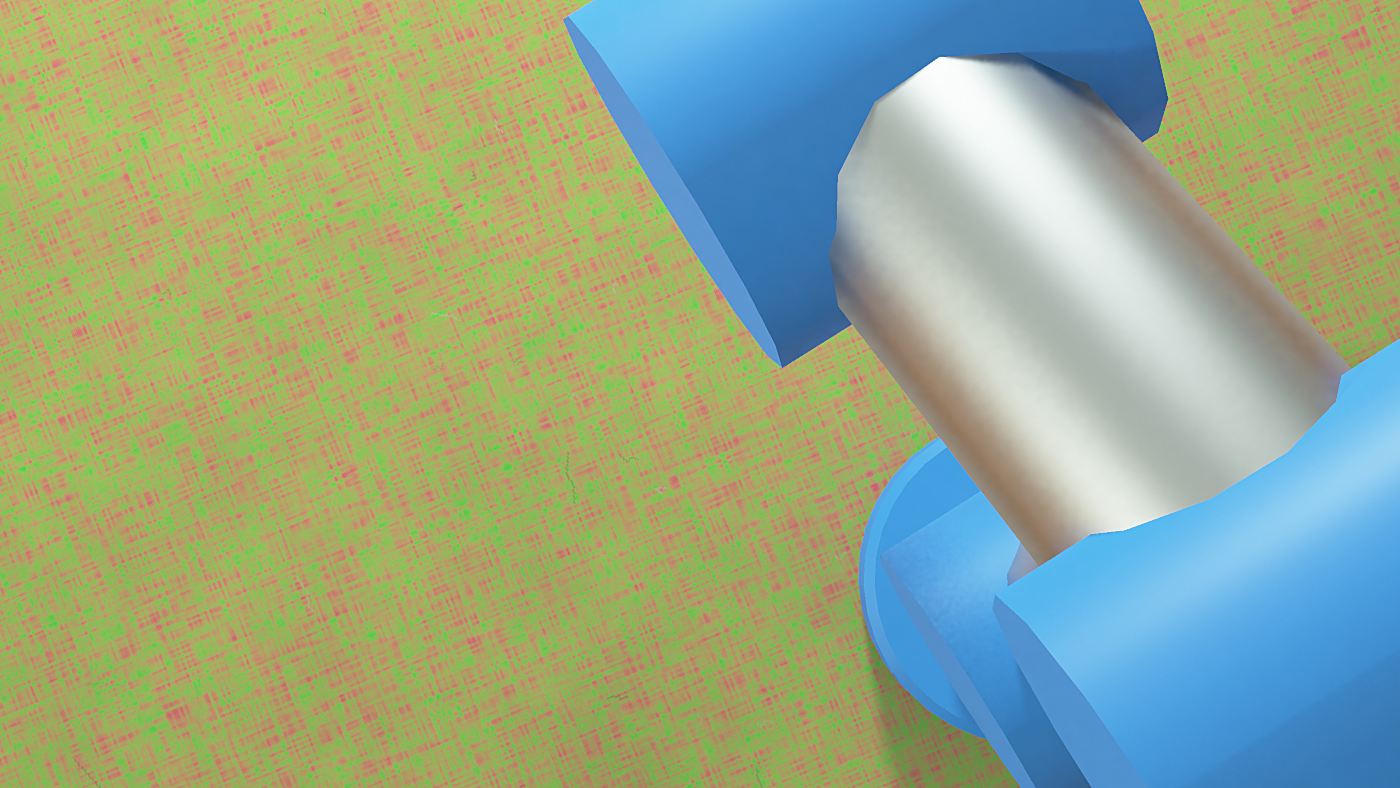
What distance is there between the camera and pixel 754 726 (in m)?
0.83

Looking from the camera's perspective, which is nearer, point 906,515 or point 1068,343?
point 1068,343

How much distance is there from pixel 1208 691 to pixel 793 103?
159 millimetres

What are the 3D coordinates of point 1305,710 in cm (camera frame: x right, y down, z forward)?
(10.6, 5.5, 35.4)

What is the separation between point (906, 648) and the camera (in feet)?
2.62

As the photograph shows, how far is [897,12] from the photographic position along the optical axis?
0.44 m

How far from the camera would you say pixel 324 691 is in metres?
0.83

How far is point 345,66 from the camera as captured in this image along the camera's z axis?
84.4cm

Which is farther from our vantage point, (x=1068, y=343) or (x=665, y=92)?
(x=665, y=92)

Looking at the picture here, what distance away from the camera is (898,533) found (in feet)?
2.62

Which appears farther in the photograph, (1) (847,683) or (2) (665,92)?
(1) (847,683)

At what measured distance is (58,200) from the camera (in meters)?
0.84

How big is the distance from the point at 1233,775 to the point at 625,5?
0.22 meters

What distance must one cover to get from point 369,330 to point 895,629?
24.8cm

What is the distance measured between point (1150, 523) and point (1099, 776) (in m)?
0.06

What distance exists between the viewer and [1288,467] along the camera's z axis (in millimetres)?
382

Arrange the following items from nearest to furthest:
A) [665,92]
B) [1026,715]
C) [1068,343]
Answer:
[1068,343], [665,92], [1026,715]

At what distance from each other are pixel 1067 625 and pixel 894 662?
426 mm

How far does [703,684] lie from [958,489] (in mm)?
133

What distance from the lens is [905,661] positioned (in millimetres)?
797

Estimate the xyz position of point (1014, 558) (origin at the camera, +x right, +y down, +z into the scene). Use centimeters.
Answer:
(9.5, 5.0, 61.5)

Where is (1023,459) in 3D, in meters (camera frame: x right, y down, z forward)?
(0.066, 0.013, 0.416)

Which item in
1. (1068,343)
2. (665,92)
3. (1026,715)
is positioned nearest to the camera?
(1068,343)
